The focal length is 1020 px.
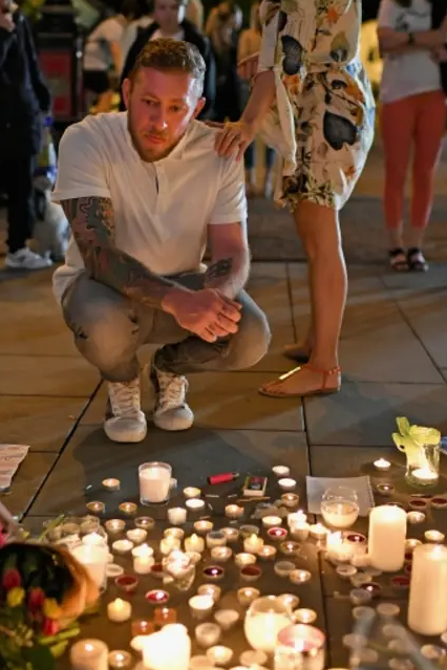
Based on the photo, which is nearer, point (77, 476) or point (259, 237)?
point (77, 476)

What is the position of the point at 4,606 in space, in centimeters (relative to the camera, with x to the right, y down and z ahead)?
(-42, 52, 197)

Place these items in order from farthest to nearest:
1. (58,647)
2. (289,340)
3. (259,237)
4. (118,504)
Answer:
(259,237), (289,340), (118,504), (58,647)

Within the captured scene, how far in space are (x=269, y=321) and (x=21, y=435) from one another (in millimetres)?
1761

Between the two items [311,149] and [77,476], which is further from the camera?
[311,149]

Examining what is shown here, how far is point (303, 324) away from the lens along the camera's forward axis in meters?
4.72

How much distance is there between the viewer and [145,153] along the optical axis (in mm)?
3134

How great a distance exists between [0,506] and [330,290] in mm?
1735

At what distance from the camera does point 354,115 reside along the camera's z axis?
3593 millimetres

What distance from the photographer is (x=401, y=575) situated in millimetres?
2468

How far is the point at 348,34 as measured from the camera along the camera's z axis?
11.4ft

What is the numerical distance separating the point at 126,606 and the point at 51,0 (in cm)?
660

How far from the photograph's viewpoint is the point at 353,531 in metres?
2.69

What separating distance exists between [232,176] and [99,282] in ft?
1.77

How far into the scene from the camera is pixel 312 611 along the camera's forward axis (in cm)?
224

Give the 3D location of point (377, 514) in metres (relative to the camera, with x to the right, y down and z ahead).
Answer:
(0.37, 0.43, 2.44)

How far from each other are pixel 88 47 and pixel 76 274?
7839mm

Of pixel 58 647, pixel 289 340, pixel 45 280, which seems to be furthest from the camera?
pixel 45 280

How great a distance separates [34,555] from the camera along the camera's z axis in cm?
204

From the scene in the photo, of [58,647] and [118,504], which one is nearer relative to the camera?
[58,647]

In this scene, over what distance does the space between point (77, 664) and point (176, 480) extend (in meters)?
1.11

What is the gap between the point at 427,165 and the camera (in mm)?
5834

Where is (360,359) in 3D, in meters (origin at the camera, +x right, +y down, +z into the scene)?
(0.57, 0.10, 4.24)
